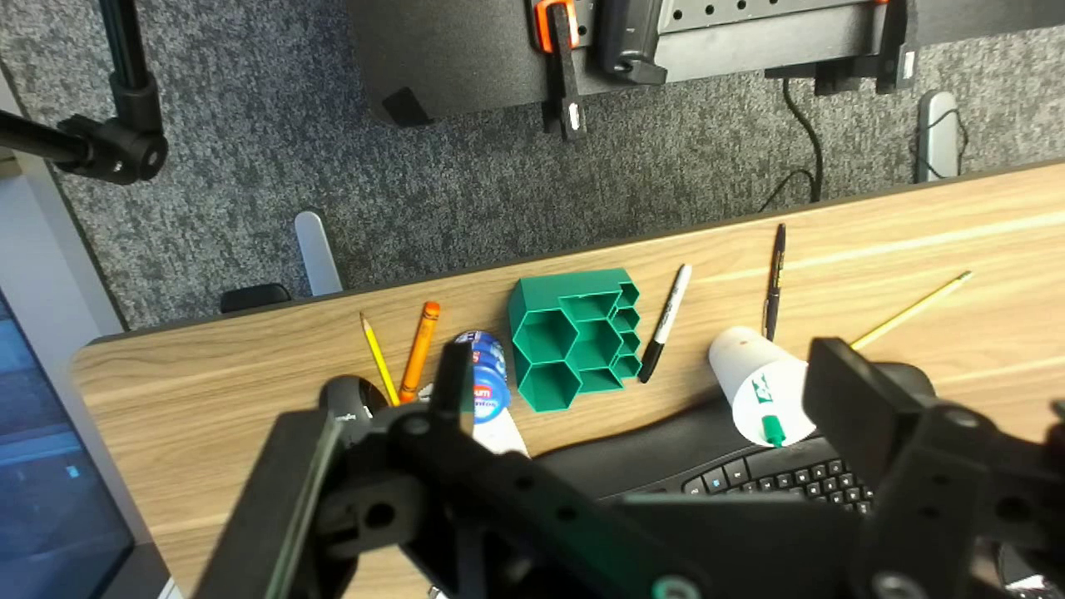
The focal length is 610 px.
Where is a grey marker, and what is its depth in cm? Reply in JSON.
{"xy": [669, 316], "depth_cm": 63.7}
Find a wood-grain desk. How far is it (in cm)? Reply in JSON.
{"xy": [207, 373], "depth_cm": 62.7}
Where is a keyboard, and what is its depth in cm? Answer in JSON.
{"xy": [640, 453], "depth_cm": 66.3}
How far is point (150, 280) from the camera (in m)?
1.340
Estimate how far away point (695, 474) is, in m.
0.654
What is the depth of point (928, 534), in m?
0.077
